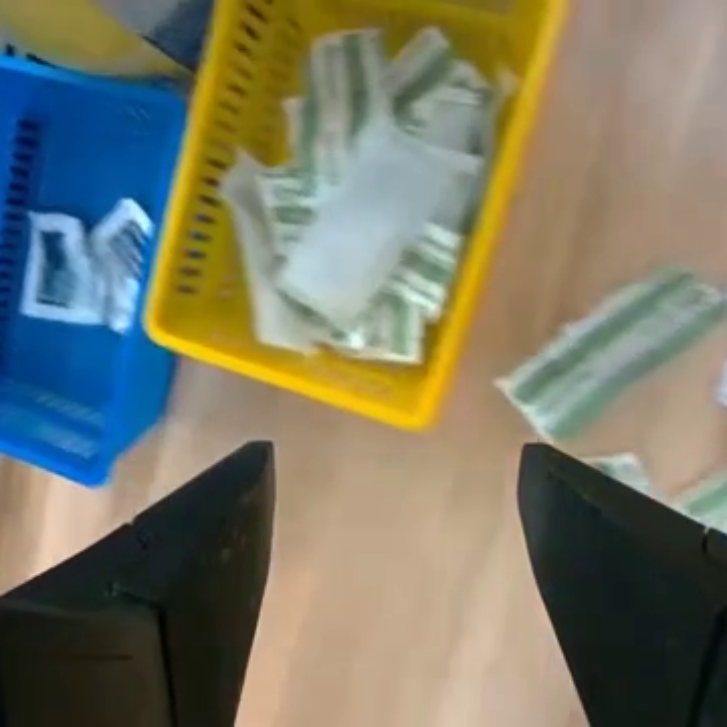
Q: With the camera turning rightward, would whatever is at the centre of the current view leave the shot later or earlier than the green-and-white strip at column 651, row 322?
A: earlier
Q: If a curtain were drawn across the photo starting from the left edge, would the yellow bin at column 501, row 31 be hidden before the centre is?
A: no
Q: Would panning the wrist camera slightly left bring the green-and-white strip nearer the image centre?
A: no
